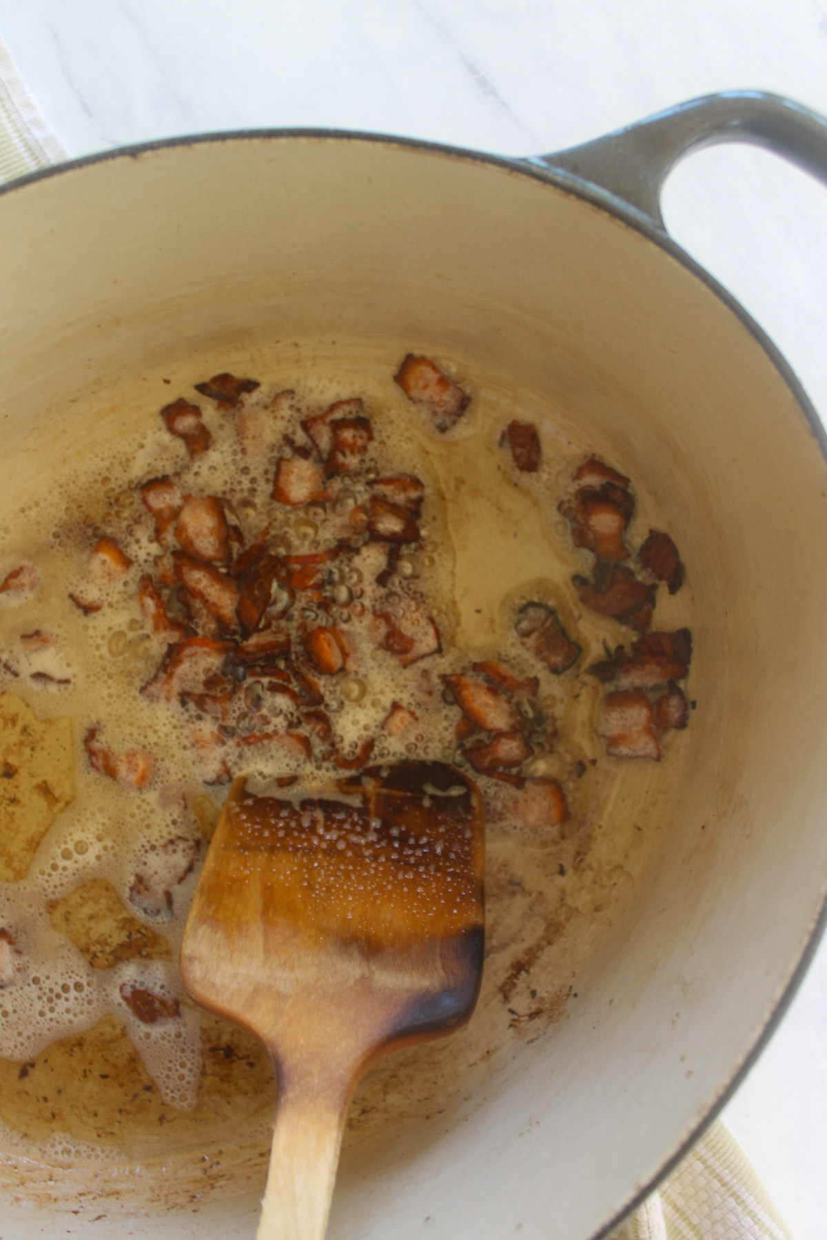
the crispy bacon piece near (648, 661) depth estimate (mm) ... 250
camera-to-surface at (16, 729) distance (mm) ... 259
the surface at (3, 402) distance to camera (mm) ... 248
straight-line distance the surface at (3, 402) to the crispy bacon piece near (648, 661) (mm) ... 160
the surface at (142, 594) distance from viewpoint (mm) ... 256
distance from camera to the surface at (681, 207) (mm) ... 250
